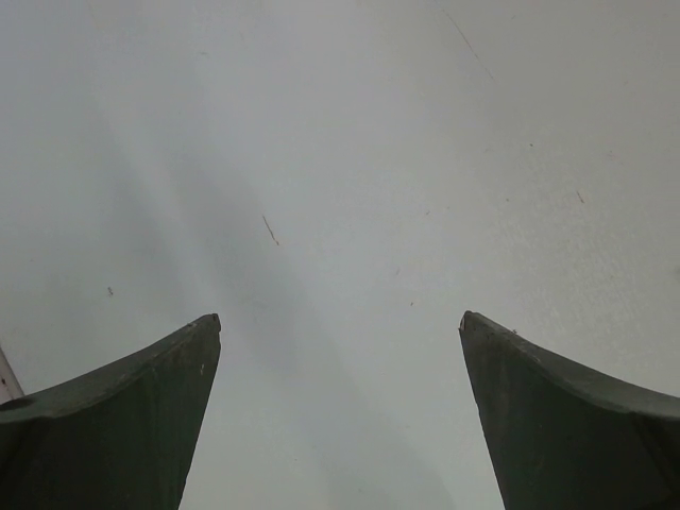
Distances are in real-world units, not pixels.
distance the spot at pixel column 478, row 109 to the spot at pixel column 545, row 216 ... 0.094 meters.
sensor-to-spot at pixel column 474, row 22 distance ... 0.298 meters.
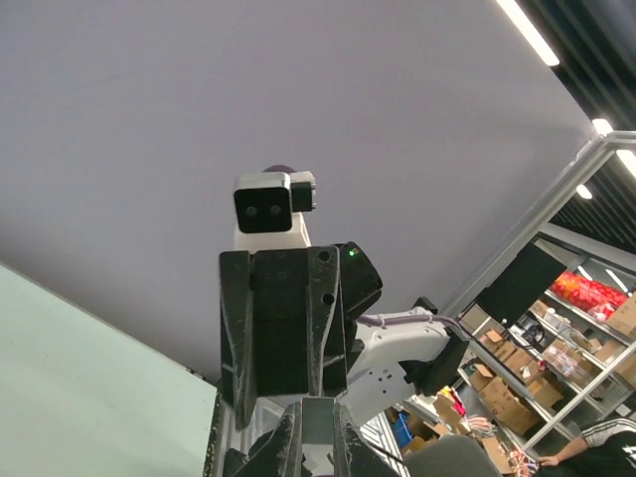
distance the spot at pixel column 27, row 155 to the spot at pixel column 41, row 454 ... 0.480 meters.
sensor-to-spot at pixel column 571, row 227 distance ... 4.299 meters.
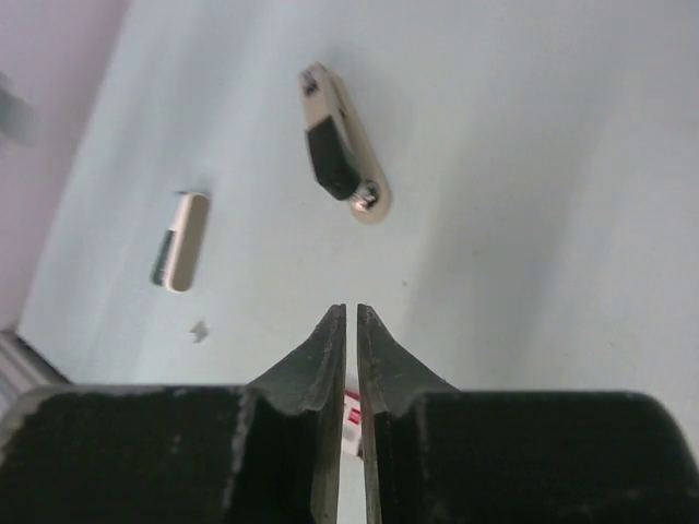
distance the spot at pixel column 156, row 359 to the spot at pixel column 399, row 138 ... 0.344 meters.
sensor-to-spot at pixel column 446, row 137 distance ... 0.332 meters.
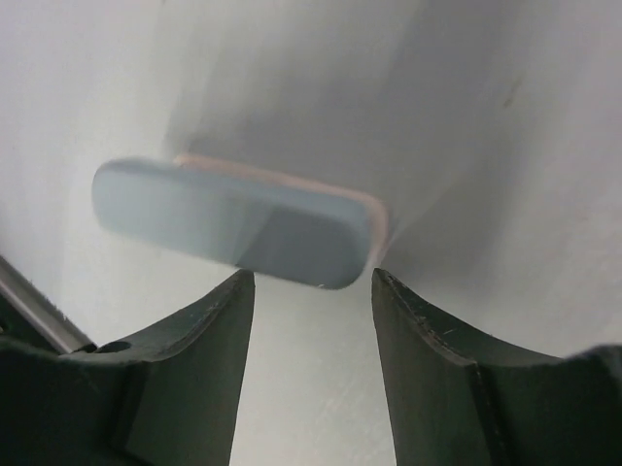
distance the spot at pixel column 119, row 134 to the spot at pixel column 98, row 316 ... 0.122 meters.
sensor-to-spot at pixel column 276, row 348 distance ... 0.183 meters.
